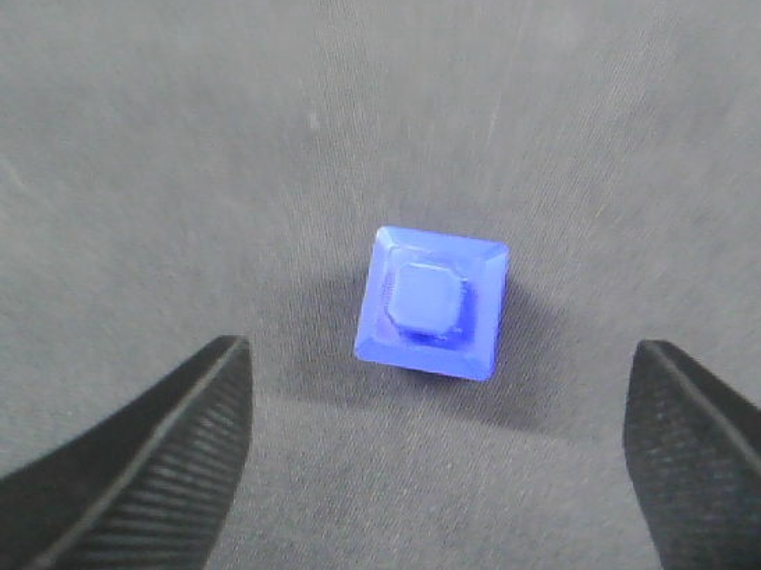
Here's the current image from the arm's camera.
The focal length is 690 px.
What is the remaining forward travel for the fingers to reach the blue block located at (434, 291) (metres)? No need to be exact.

0.09 m more.

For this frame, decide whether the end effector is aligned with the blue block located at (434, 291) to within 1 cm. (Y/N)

N

